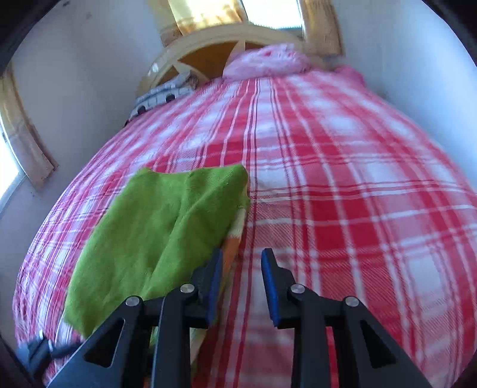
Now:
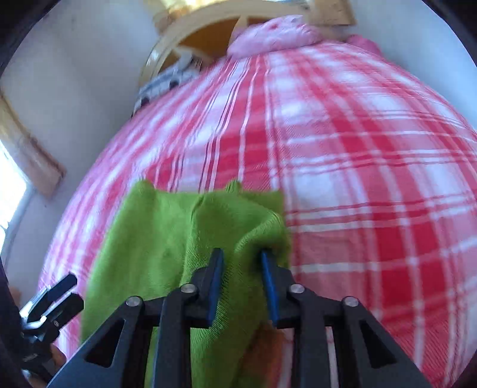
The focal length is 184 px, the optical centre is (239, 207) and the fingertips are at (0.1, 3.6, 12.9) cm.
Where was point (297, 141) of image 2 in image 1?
[264, 149]
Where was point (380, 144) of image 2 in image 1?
[326, 150]
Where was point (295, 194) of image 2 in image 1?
[256, 180]
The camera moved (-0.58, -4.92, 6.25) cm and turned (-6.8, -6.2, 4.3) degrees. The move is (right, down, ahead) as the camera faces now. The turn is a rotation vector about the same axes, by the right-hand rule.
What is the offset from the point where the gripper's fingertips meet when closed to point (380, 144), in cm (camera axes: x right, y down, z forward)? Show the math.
In image 1: (326, 150)
Lens distortion: too large to triangulate
Depth by eye ≈ 13.9 cm
Right of the camera ≈ 14.4 cm
Down from the camera ≈ -6.4 cm
Offset = (right, down, depth) - fingertips = (14.4, -6.4, 13.9) - (0.1, 3.6, 12.9) = (14.3, -10.0, 1.0) cm
If I closed now, would that point be between the fingertips? no
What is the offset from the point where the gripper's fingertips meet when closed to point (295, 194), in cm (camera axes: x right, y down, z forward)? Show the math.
In image 1: (256, 180)
Lens distortion: small
Without the rotation = (256, 180) rotated by (6.8, 6.2, -4.3) degrees = (274, 155)
Disparity in y = 155 - 194 = -39 px
Pixels from centre = 155 - 207 = -52 px
Depth = (focal length · move down - pixels from centre · move ahead) / disparity = (184 · (-4.92) - (-52) · 6.25) / (-39) = (-905.28 - (-325)) / (-39) = -580.28 / (-39) = 14.9 cm
Right of the camera ≈ 4.7 cm
Down from the camera ≈ -1.0 cm
Offset = (right, down, depth) - fingertips = (4.7, -1.0, 14.9) - (0.1, 3.6, 12.9) = (4.6, -4.6, 2.0) cm
If I closed now, would that point be between the fingertips? no
